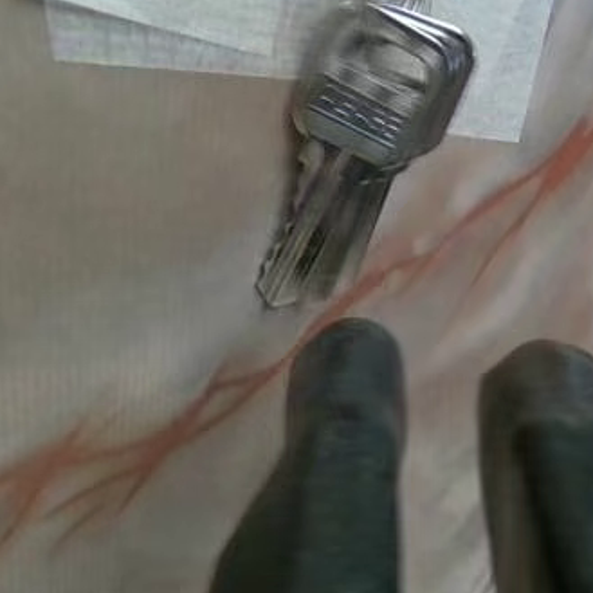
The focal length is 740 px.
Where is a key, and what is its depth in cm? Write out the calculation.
Location: (379, 92)
Opposite edges: (284, 306), (414, 13)
Span in pixels = sqrt((414 - 284)^2 + (306 - 13)^2) = 321 px
Actual span ≈ 5.7 cm
Distance from the camera = focal length * actual span / span in pixels = 740 * 5.7 / 321 = 13.1 cm
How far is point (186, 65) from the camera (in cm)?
10.3
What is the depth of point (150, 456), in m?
0.14
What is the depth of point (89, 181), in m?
0.10
